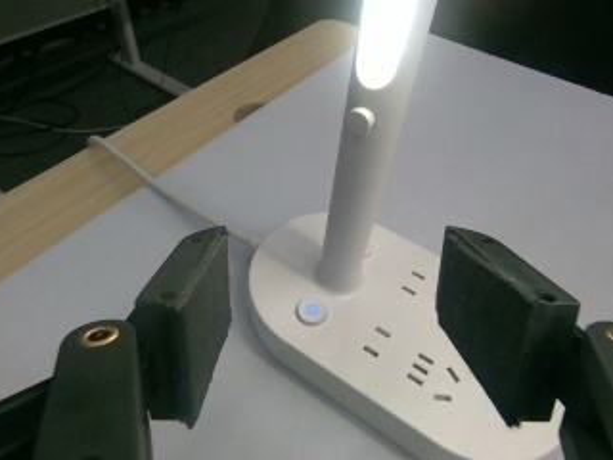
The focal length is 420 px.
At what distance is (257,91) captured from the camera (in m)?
0.451

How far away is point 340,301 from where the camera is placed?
0.739ft

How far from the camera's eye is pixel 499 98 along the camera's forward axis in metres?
0.428

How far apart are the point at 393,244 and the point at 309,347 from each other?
8.6 cm

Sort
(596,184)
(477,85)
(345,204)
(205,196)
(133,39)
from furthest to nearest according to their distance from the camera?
(133,39), (477,85), (596,184), (205,196), (345,204)

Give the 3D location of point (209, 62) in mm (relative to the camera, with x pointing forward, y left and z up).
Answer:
(1901, 446, 772)

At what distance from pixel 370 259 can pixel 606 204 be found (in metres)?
0.226

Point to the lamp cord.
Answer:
(150, 177)

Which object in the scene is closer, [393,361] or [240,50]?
[393,361]

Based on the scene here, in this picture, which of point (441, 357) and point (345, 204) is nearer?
point (345, 204)

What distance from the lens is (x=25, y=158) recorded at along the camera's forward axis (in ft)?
4.584

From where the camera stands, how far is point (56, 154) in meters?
1.424

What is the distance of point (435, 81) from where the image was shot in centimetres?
44.4

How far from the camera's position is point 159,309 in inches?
2.72

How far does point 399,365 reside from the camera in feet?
0.668

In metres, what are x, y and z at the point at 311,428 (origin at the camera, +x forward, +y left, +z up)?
(0.211, -0.002, -0.101)

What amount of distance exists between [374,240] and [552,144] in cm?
24.0

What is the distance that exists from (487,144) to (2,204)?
0.415 m
